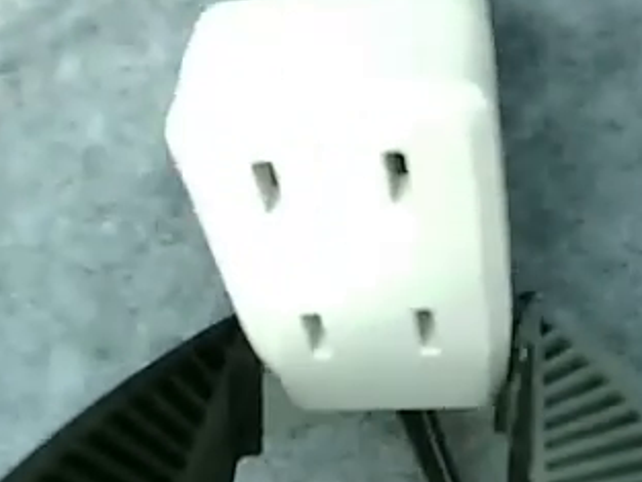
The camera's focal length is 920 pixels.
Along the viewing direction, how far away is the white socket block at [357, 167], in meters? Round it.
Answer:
approx. 0.09 metres
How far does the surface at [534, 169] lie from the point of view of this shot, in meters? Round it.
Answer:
approx. 0.11 metres
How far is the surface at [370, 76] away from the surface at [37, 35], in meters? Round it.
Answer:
approx. 0.04 metres
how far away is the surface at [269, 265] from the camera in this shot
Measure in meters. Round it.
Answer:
approx. 0.10 metres
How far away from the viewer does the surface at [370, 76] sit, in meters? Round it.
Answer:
approx. 0.08 metres
